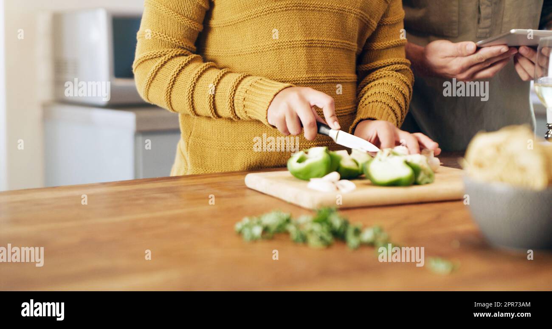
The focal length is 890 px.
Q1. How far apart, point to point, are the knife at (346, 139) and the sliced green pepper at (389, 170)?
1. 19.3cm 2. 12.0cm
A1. 1. 19.3cm

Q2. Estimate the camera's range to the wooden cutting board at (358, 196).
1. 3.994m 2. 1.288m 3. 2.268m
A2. 2. 1.288m

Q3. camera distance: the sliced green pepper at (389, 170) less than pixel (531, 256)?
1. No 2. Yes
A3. 1. No

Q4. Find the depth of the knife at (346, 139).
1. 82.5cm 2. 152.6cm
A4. 2. 152.6cm

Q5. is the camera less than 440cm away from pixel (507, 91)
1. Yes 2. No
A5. 1. Yes

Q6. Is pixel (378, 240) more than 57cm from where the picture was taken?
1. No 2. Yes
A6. 2. Yes

